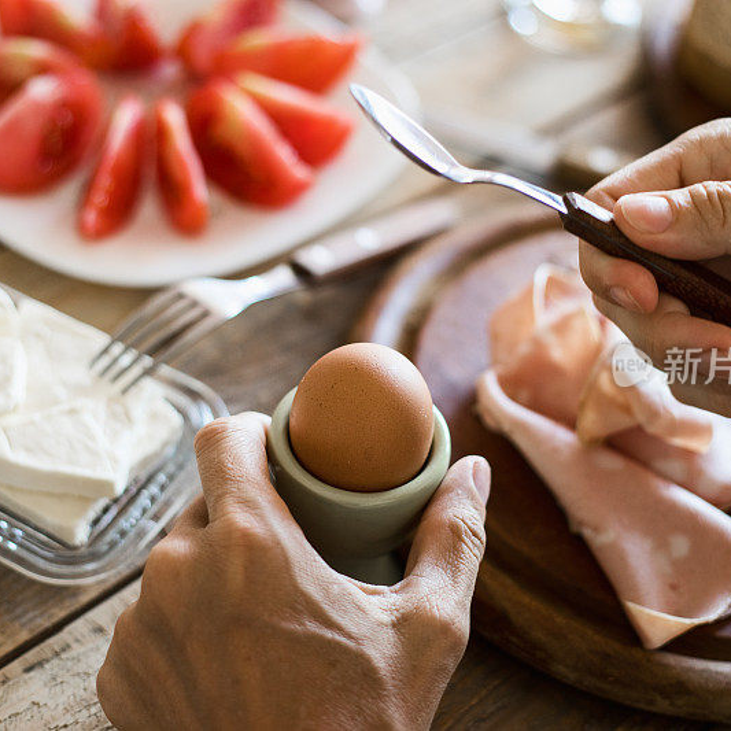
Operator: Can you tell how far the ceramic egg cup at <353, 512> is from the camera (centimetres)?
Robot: Roughly 42.6 cm.
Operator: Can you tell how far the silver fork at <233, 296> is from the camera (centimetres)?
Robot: Roughly 56.2 cm.
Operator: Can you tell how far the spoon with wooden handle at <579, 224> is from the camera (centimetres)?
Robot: Roughly 45.7 cm.
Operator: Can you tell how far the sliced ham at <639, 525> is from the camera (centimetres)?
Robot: Roughly 50.0 cm.
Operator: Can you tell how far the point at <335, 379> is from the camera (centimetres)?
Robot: Roughly 42.3 cm.
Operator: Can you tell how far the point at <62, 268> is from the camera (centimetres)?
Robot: Roughly 59.6 cm.
